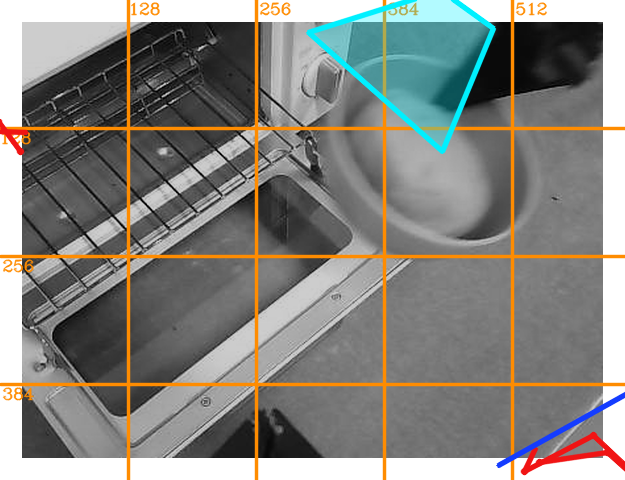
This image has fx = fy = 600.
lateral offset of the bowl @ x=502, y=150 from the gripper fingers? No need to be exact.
About 139 millimeters to the right.
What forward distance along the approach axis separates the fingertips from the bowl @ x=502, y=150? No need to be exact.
262 millimeters forward.
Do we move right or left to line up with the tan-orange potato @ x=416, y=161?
It's right for the tan-orange potato @ x=416, y=161.
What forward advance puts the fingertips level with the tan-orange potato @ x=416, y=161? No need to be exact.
About 218 millimeters, forward only.
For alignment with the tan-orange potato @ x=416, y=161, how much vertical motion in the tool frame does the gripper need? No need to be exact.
Jog 34 millimeters up.
